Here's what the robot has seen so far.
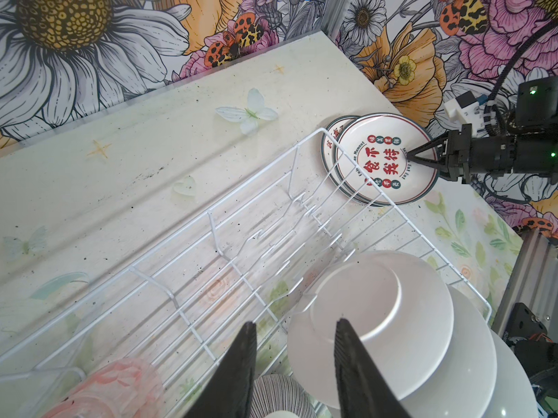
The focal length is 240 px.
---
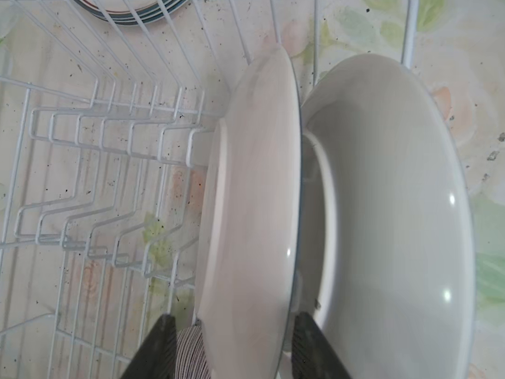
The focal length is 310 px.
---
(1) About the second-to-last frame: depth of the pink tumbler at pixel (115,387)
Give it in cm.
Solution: roughly 20.7 centimetres
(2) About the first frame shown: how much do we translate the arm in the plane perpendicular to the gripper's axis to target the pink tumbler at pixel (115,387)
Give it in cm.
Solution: left by 15.8 centimetres, down by 14.2 centimetres
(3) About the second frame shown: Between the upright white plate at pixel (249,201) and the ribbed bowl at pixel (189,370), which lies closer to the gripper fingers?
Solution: the upright white plate
